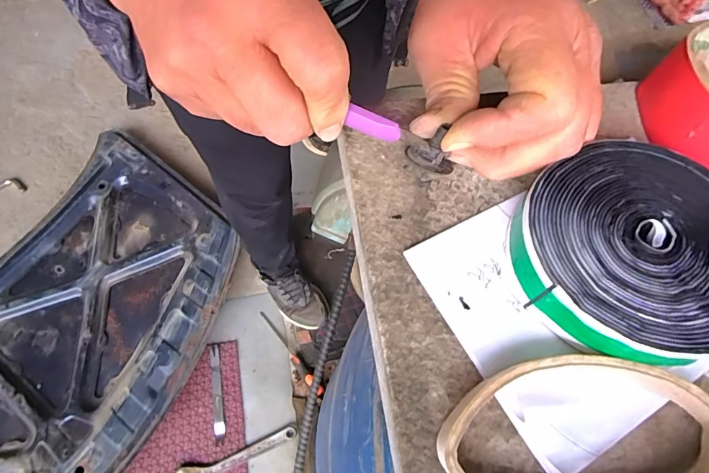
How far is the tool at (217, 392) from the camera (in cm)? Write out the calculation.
Edges: (214, 343), (220, 441)
Physical span across the line of sight ≈ 24.1 cm
Apparent span = √((220 - 214)² + (441 - 343)²) = 98 px
Focal length ≈ 420 px
Depth = focal length × physical span / apparent span = 420 × 24.1 / 98 = 103.3 cm
